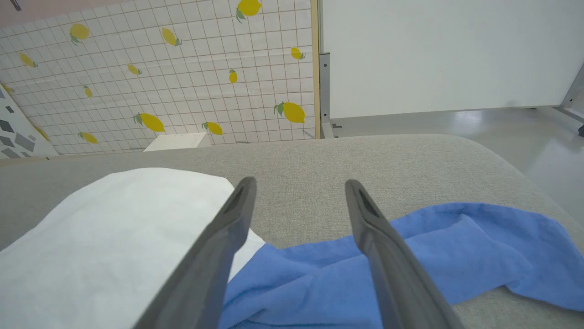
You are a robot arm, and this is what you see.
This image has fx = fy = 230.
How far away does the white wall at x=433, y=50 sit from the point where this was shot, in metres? 0.868
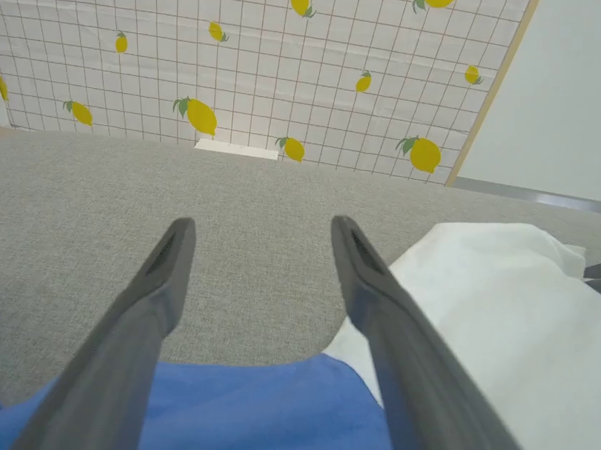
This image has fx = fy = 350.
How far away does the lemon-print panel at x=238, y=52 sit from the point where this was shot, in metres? 0.784
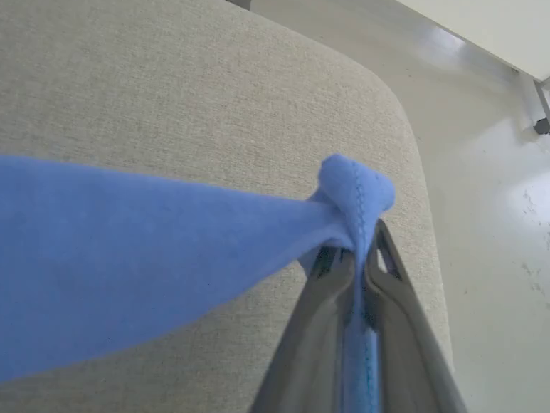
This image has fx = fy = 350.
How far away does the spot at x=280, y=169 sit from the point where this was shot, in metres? 0.228
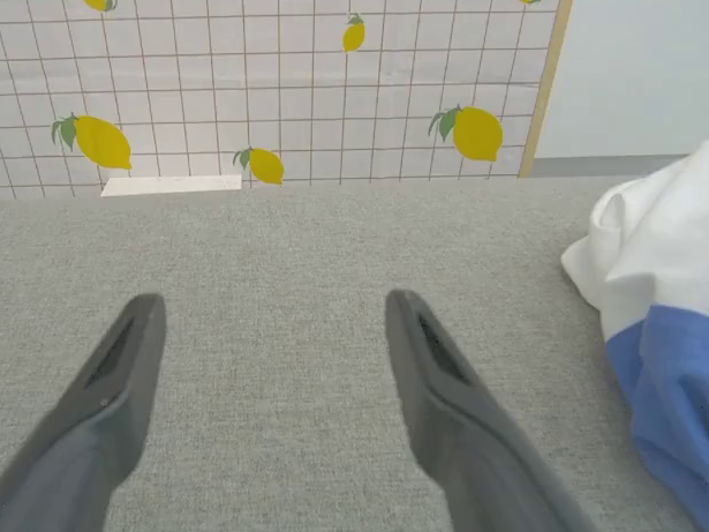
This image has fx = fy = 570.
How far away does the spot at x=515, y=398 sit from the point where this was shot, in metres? 0.235
